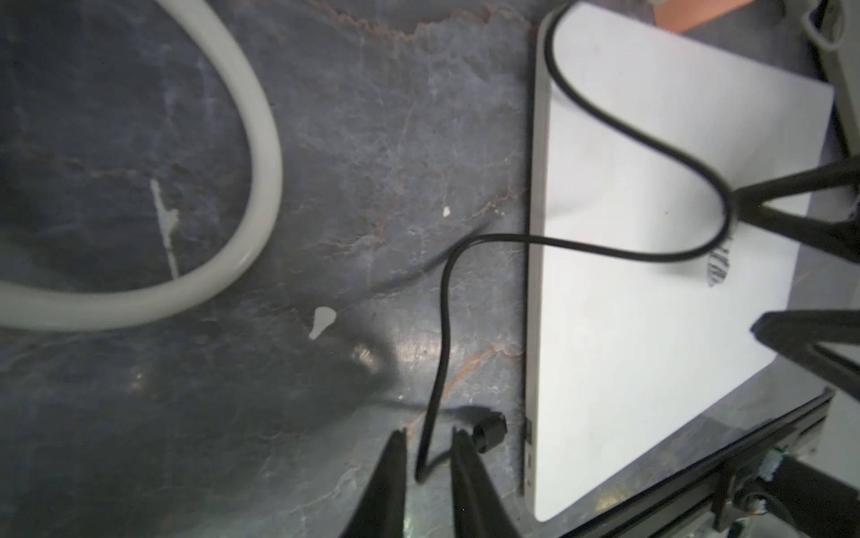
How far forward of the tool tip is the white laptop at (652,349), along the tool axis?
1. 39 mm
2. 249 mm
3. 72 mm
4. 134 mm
3
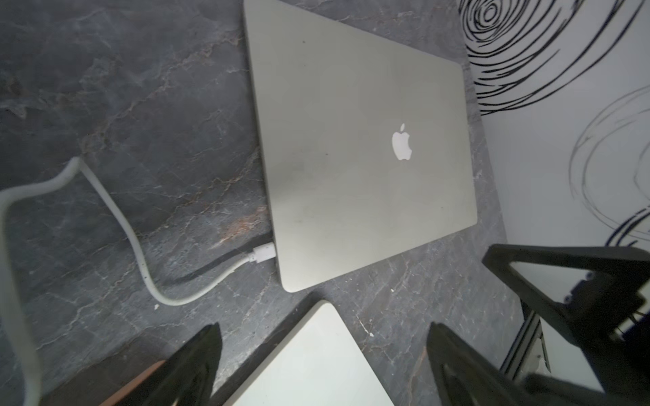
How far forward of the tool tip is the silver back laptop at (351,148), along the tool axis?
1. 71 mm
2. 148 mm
2
